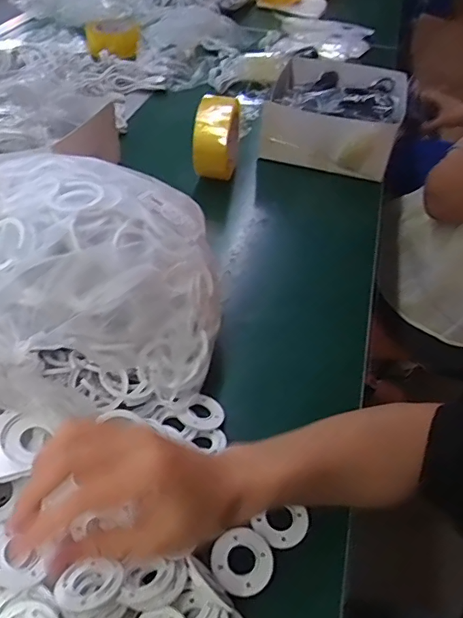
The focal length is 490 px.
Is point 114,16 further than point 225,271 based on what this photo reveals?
Yes

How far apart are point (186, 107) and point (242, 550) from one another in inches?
31.66

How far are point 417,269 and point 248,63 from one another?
0.506 metres

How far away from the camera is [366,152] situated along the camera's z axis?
0.678 meters

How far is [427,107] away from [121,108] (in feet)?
1.932

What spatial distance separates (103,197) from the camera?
0.431m

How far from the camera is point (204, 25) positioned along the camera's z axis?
102.8 cm

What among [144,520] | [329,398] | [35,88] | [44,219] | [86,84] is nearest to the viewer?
[144,520]

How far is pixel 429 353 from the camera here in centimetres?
82.3

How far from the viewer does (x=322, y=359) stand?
55.3 cm

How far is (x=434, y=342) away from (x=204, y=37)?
2.600 ft

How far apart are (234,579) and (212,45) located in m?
1.040

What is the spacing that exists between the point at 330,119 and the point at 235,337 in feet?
1.146

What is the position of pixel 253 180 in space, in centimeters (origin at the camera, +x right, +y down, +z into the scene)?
(3.5, -20.3, 76.3)

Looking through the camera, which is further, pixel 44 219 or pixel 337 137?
pixel 337 137

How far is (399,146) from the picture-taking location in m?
1.126

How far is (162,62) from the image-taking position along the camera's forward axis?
0.932 meters

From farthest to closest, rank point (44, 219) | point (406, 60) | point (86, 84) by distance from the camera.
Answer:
point (406, 60) → point (86, 84) → point (44, 219)

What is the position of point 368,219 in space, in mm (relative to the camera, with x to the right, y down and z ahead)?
(202, -132, 716)

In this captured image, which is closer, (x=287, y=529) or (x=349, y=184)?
(x=287, y=529)

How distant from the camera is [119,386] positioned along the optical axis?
1.447 ft

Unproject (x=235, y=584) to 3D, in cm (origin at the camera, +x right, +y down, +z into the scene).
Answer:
(0.3, 19.4, 35.0)

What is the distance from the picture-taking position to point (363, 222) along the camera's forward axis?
0.719 m
